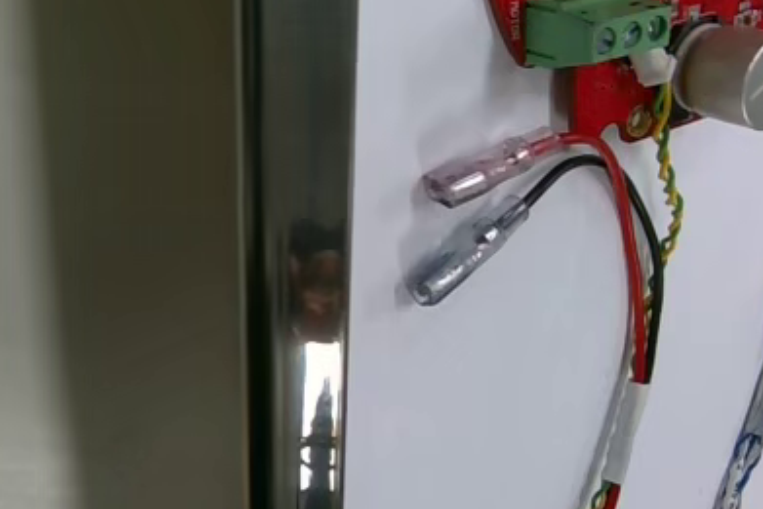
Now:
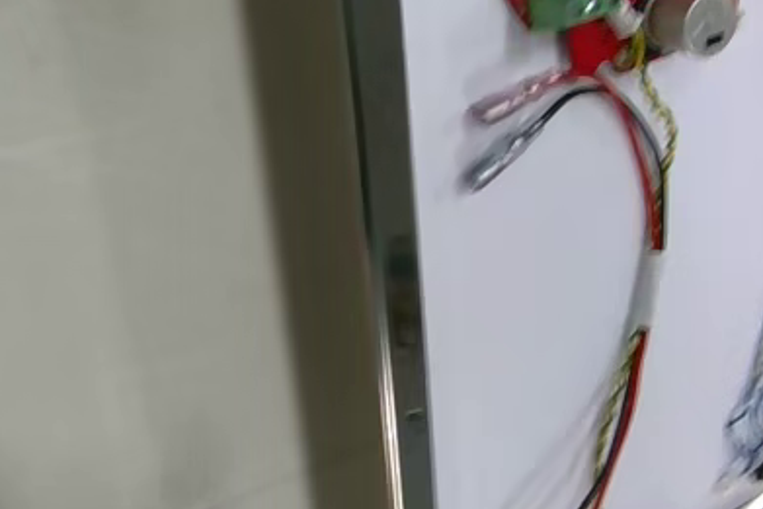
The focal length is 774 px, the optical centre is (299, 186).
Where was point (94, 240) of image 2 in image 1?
[358, 221]
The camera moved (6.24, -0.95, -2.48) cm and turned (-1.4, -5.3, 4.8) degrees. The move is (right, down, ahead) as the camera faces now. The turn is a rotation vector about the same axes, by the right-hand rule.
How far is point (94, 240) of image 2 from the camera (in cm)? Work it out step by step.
In image 1: (358, 221)
Lens distortion: small
Without the rotation = (358, 221) rotated by (1.4, 5.3, -4.8) degrees = (433, 194)
Shift in x = 433 - 94 = 339 px
Pixels from centre = 433 - 299 = 134 px
Depth = (focal length · move right - pixels from centre · move ahead) / shift = (774 · 6.24 - 134 · (-2.48)) / 339 = (4829.76 - (-332.32)) / 339 = 5162.08 / 339 = 15.2 cm
